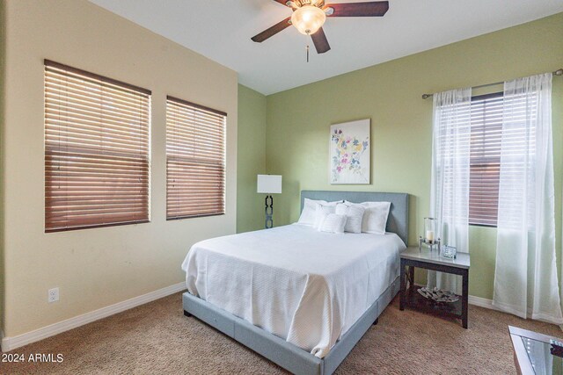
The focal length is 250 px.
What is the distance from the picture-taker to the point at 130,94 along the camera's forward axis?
8.94 feet

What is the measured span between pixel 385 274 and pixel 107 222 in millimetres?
2829

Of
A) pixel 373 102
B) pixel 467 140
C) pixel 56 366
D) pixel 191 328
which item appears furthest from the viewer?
pixel 373 102

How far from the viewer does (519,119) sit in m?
2.59

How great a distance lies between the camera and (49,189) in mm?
2199

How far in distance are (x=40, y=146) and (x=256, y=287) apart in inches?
84.9

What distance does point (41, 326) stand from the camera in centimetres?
216

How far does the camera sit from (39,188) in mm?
2127

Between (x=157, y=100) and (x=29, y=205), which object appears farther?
(x=157, y=100)

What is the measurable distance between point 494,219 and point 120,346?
3.80 metres

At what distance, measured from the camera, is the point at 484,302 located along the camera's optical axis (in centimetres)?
278

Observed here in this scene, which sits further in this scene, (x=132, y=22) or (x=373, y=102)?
(x=373, y=102)

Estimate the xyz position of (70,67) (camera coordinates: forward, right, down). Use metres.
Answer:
(2.28, -1.89, -1.08)

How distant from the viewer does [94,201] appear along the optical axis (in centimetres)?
246

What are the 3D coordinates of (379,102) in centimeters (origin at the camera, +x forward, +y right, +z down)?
(354, 137, -119)

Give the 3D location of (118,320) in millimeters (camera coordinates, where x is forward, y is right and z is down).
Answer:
(2467, -1586, 1291)

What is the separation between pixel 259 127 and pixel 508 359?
14.1ft

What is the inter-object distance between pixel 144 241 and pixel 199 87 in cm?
205

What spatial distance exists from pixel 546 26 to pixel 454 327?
3057 millimetres

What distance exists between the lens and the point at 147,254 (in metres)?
2.88

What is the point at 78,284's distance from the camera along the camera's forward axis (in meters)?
2.36

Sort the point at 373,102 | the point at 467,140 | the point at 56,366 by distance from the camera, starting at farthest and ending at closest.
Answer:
the point at 373,102, the point at 467,140, the point at 56,366

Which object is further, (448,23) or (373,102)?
(373,102)
